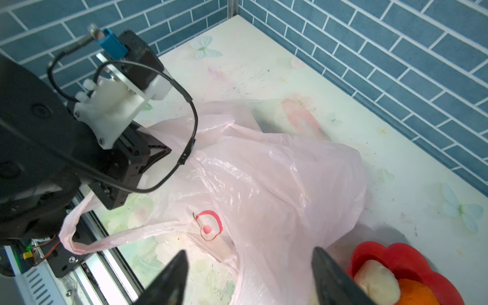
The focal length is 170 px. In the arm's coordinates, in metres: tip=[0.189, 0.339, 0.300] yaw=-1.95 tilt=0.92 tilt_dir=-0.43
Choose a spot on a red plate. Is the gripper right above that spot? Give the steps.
Red plate: pixel (399, 257)
Going straight down, the gripper lands at: (238, 251)
Gap right in the image ≈ 0.327 m
Gap up in the image ≈ -0.014 m
Image right, in the arm's axes = (cos(yaw), sin(yaw)) = (cos(-1.95), sin(-1.95)) = (-0.370, -0.929)
Image up, in the arm's axes = (-sin(yaw), cos(yaw)) = (0.929, -0.370)
Move = gap right × image right + gap up × image up = 0.327 × (-0.370, -0.929) + (-0.014) × (0.929, -0.370) = (-0.134, -0.299) m
Target = tip + move = (0.189, 0.339) + (-0.134, -0.299) = (0.055, 0.040) m
Distance to move = √((-0.134)² + (-0.299)²) = 0.328 m
Lined up (within 0.02 m)? 0.328 ≥ 0.02, so no
